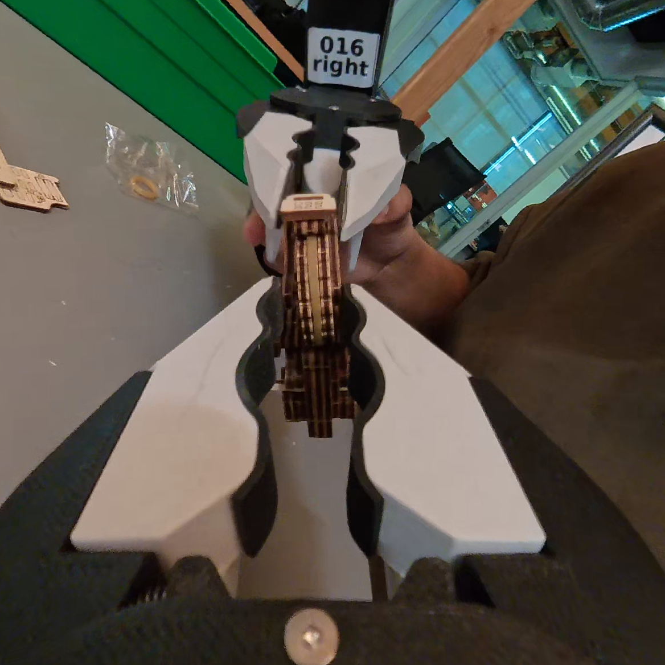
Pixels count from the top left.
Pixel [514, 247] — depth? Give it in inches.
Around 14.5 in.
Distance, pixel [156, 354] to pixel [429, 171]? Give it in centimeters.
Roughly 241.6 cm in a straight line.
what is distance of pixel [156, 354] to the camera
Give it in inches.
I'd say 8.4 in.
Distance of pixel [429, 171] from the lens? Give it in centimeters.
It's 239.9 cm away.
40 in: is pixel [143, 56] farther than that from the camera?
no
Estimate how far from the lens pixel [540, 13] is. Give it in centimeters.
Its depth is about 442.0 cm.
